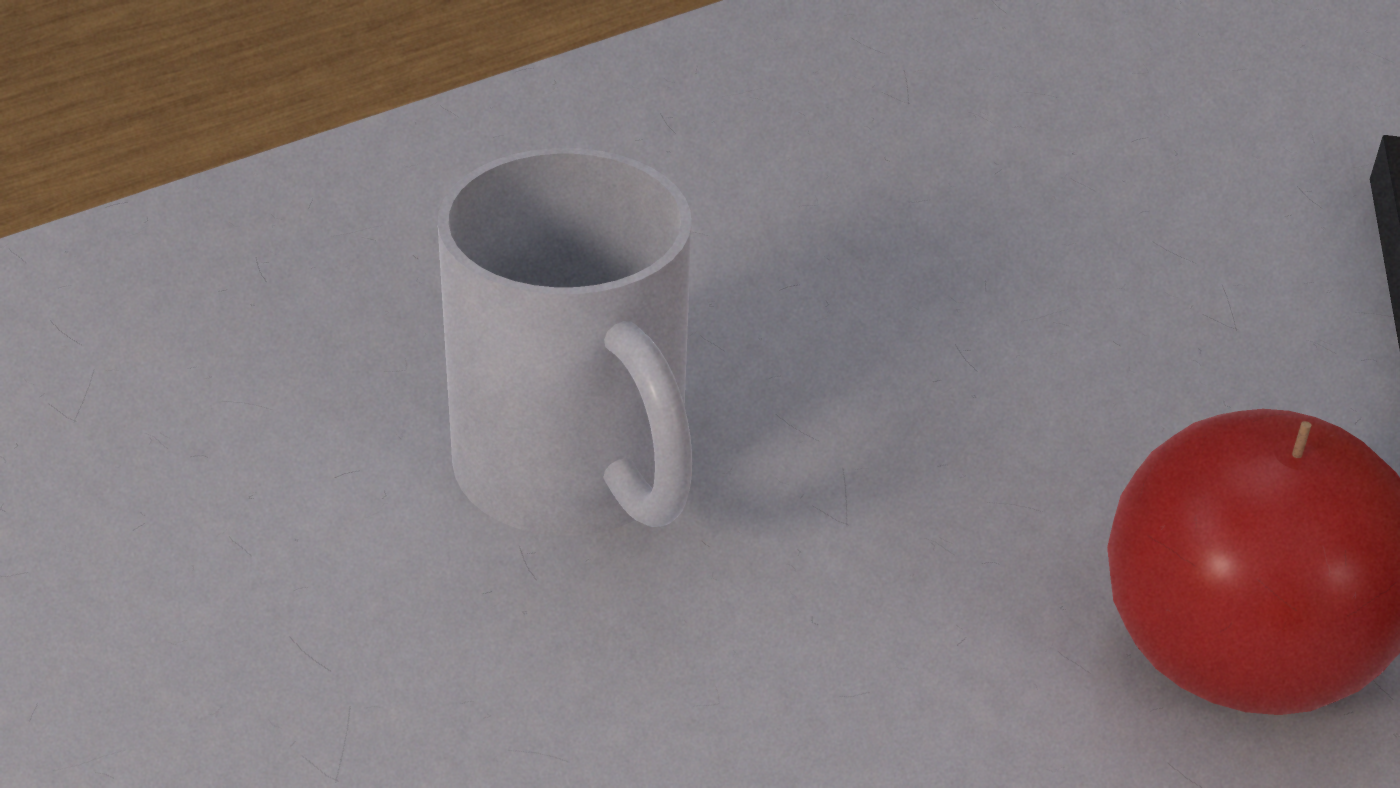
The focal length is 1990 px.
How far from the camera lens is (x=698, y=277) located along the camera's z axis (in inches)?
26.74

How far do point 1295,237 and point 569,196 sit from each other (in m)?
0.28

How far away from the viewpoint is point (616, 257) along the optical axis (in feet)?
1.95

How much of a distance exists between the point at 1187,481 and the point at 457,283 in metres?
0.20

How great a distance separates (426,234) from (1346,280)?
32.1cm

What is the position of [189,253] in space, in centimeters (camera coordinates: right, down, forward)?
(-17.5, -4.8, 68.0)

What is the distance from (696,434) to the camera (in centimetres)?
61.7

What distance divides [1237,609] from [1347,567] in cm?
2.9

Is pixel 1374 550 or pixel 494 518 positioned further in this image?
pixel 494 518

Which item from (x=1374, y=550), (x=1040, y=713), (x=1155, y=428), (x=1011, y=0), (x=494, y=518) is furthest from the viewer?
(x=1011, y=0)

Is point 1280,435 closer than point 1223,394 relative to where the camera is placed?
Yes

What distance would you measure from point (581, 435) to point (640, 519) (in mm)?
29

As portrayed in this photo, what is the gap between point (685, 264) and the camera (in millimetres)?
549

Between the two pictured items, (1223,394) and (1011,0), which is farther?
(1011,0)

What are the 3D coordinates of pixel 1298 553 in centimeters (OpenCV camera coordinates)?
(14.7, 3.9, 48.9)

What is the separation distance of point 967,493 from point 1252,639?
124 millimetres

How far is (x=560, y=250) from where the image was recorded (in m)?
0.60

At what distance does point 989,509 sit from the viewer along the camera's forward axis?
59.6cm

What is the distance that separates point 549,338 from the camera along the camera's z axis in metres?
0.53

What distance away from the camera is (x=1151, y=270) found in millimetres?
691

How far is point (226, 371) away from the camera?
0.63 m

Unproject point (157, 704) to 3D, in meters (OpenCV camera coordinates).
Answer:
(-0.144, 0.082, 0.527)

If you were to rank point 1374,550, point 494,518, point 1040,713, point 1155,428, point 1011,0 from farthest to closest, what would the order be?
1. point 1011,0
2. point 1155,428
3. point 494,518
4. point 1040,713
5. point 1374,550
